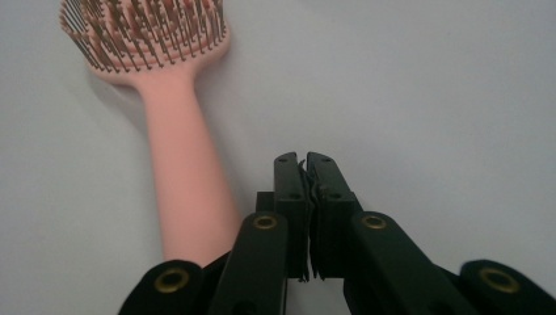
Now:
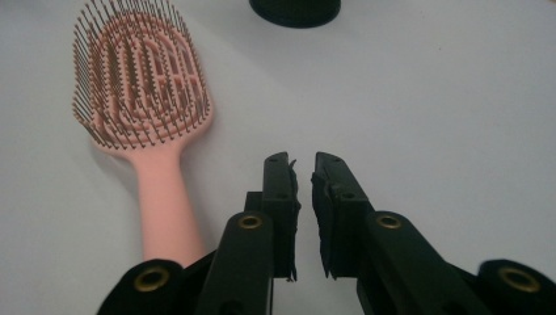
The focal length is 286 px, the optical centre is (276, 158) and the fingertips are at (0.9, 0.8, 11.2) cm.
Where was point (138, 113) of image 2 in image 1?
[141, 33]
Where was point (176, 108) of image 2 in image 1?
[187, 28]
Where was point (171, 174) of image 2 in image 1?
[186, 102]
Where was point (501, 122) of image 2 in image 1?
out of view
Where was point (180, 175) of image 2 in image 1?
[196, 104]
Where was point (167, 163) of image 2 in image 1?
[179, 88]
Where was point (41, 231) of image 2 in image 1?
[37, 171]
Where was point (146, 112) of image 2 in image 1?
[151, 32]
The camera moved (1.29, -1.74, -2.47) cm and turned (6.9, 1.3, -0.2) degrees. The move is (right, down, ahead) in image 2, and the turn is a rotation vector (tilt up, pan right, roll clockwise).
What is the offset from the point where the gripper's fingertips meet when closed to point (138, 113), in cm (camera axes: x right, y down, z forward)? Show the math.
Same point in image 1: (141, 33)
Lens distortion: small
Without the rotation = (141, 33) rotated by (-6.9, -1.3, 0.2) degrees = (139, 71)
Parallax in y = 71 - 113 = -42 px
Pixels from centre = 71 - 158 = -87 px
Depth = (focal length * move down - pixels from centre * move ahead) / parallax = (286 * (-1.74) - (-87) * (-2.47)) / (-42) = (-497.64 - 214.89) / (-42) = -712.53 / (-42) = 17.0 cm
Right of the camera = (x - centre x) * depth / focal length = (138 - 276) * 17.0 / 286 = -8.2 cm
Down from the camera = (y - centre y) * depth / focal length = (113 - 158) * 17.0 / 286 = -2.7 cm
Offset = (right, down, depth) - fingertips = (-8.2, -2.7, 17.0) - (0.9, 0.8, 11.2) = (-9.1, -3.5, 5.8) cm
If I closed now, would that point be between the fingertips? no
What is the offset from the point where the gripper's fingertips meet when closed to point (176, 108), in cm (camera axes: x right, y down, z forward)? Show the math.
Same point in image 1: (187, 28)
Lens distortion: small
Without the rotation = (187, 28) rotated by (-6.9, -1.3, 0.2) degrees = (184, 67)
Parallax in y = 67 - 108 = -41 px
Pixels from centre = 67 - 158 = -91 px
Depth = (focal length * move down - pixels from centre * move ahead) / parallax = (286 * (-1.74) - (-91) * (-2.47)) / (-41) = (-497.64 - 224.77) / (-41) = -722.41 / (-41) = 17.6 cm
Right of the camera = (x - centre x) * depth / focal length = (176 - 276) * 17.6 / 286 = -6.2 cm
Down from the camera = (y - centre y) * depth / focal length = (108 - 158) * 17.6 / 286 = -3.1 cm
Offset = (right, down, depth) - fingertips = (-6.2, -3.1, 17.6) - (0.9, 0.8, 11.2) = (-7.1, -3.9, 6.4) cm
If I closed now, would that point be between the fingertips? no
